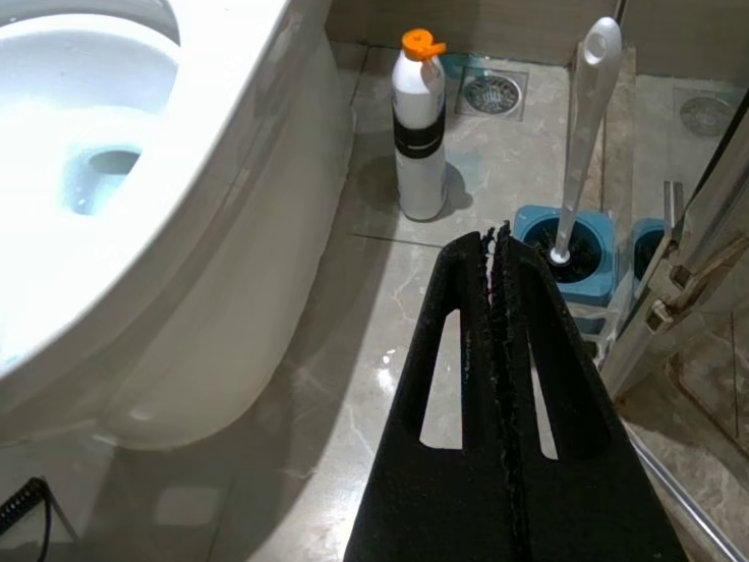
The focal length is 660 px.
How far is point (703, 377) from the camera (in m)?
0.75
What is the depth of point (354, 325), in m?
0.81
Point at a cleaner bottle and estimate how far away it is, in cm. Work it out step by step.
Location: (420, 123)
Endpoints: (393, 125), (445, 125)
Apparent span = 445 - 393 = 52 px
Physical span ≈ 5.9 cm
Distance = focal length * physical span / apparent span = 660 * 5.9 / 52 = 74.9 cm
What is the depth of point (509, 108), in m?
0.98
